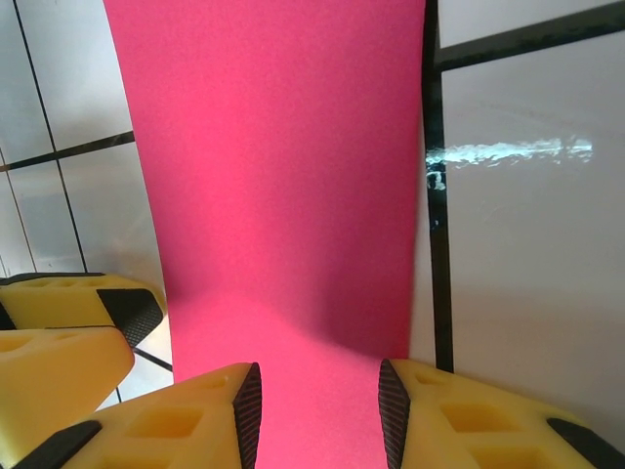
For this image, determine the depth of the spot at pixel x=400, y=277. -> 0.085 metres.
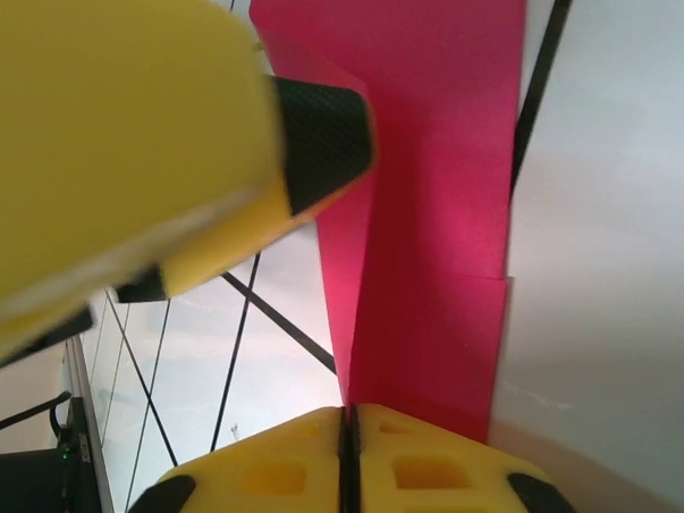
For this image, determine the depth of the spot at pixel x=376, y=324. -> 0.111 metres.
